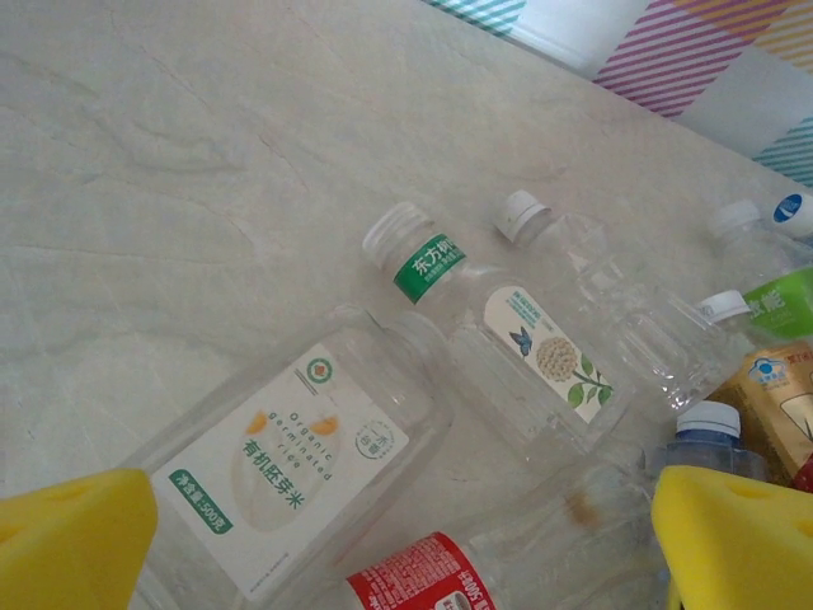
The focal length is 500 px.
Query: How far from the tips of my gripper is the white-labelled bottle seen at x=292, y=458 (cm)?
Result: ~12.1 cm
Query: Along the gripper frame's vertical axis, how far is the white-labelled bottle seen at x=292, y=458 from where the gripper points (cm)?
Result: 7.2 cm down
